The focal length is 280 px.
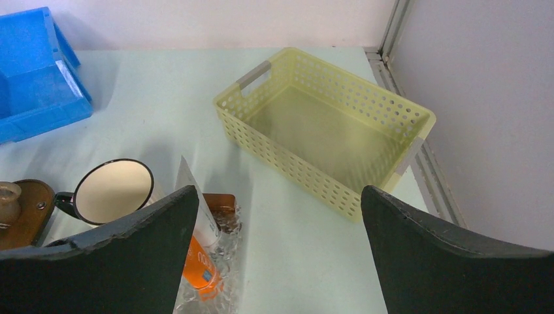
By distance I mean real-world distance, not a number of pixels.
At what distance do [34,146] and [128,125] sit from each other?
15.4cm

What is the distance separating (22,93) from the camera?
21.83 inches

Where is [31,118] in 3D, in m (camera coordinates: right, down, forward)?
(-0.408, -0.066, 0.456)

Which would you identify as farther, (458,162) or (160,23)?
(160,23)

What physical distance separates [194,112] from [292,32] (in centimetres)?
32.4

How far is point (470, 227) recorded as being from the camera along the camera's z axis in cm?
44.8

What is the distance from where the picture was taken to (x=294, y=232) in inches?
15.63

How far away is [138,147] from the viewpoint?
481 millimetres

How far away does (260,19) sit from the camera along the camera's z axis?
647mm

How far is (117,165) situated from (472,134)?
1.699 ft

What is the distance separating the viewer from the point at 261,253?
0.38 meters

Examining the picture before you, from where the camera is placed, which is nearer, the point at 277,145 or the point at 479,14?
the point at 277,145

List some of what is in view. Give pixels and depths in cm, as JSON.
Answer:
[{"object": "boxed orange tube", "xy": [199, 265], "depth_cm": 26.0}, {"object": "yellow basket", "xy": [287, 160], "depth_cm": 40.0}]

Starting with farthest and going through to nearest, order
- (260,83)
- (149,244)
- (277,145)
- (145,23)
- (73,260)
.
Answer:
(145,23), (260,83), (277,145), (149,244), (73,260)

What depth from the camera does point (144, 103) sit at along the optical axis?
54.5cm

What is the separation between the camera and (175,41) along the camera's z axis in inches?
26.69

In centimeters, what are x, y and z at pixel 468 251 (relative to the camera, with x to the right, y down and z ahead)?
(4.5, 2.2, 6.6)

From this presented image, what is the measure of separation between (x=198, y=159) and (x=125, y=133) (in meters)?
0.15
